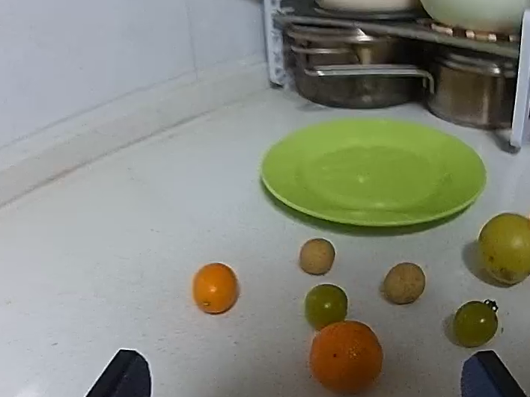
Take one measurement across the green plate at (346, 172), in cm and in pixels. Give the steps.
Physical size ≈ 21.7 cm
Edges: (261, 173), (485, 173)
Apparent size = 485 - 261 = 224 px
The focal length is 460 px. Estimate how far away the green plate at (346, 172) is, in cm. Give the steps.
Depth = focal length × physical size / apparent size = 460 × 21.7 / 224 = 44.6 cm
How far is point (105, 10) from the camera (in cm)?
48.4
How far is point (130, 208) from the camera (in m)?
0.44
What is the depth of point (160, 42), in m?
0.56
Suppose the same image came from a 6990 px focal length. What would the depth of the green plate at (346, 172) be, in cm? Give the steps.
Depth = focal length × physical size / apparent size = 6990 × 21.7 / 224 = 677.2 cm
